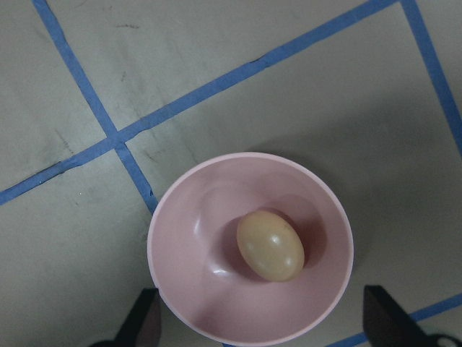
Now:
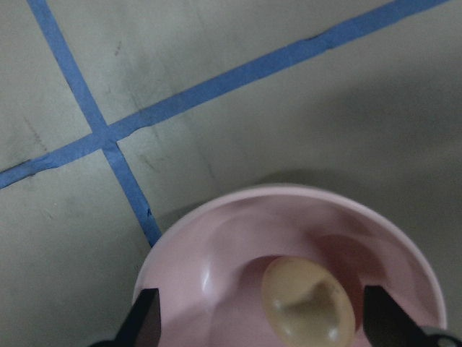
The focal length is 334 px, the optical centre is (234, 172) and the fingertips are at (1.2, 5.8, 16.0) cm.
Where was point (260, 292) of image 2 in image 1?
[237, 241]
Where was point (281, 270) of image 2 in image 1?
[249, 220]
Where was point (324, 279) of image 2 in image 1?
[278, 221]
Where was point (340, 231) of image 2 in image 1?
[288, 191]
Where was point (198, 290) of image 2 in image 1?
[192, 247]
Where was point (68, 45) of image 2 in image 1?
[87, 76]
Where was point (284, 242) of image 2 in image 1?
[252, 205]
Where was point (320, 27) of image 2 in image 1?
[259, 53]
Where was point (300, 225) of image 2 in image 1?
[261, 190]
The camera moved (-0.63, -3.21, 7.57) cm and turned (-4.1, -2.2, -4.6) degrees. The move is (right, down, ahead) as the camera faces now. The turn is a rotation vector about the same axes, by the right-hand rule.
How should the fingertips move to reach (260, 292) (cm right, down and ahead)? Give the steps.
In image 1: (237, 241)
Lens distortion: small
With the camera's turn undone = (237, 241) rotated by (4.1, 2.2, 4.6) degrees = (245, 217)
Disparity in y = 217 - 292 = -75 px
Pixels from centre = 217 - 172 = 45 px
Depth = (focal length * move down - pixels from centre * move ahead) / disparity = (334 * (-3.21) - 45 * 7.57) / (-75) = (-1072.14 - 340.65) / (-75) = -1412.79 / (-75) = 18.8 cm
Right of the camera = (x - centre x) * depth / focal length = (260 - 234) * 18.8 / 334 = 1.5 cm
Down from the camera = (y - centre y) * depth / focal length = (292 - 172) * 18.8 / 334 = 6.8 cm
Offset = (right, down, depth) - fingertips = (1.5, 6.8, 18.8) - (1.2, 5.8, 16.0) = (0.3, 1.0, 2.8) cm
Between the fingers? no
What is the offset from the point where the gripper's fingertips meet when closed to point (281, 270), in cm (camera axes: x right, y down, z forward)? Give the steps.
In image 1: (249, 220)
Lens distortion: small
With the camera's turn undone = (249, 220) rotated by (4.1, 2.2, 4.6) degrees = (259, 197)
Disparity in y = 197 - 270 = -73 px
Pixels from centre = 197 - 172 = 25 px
Depth = (focal length * move down - pixels from centre * move ahead) / disparity = (334 * (-3.21) - 25 * 7.57) / (-73) = (-1072.14 - 189.25) / (-73) = -1261.39 / (-73) = 17.3 cm
Right of the camera = (x - centre x) * depth / focal length = (281 - 234) * 17.3 / 334 = 2.4 cm
Down from the camera = (y - centre y) * depth / focal length = (270 - 172) * 17.3 / 334 = 5.1 cm
Offset = (right, down, depth) - fingertips = (2.4, 5.1, 17.3) - (1.2, 5.8, 16.0) = (1.2, -0.7, 1.3) cm
Between the fingers? maybe
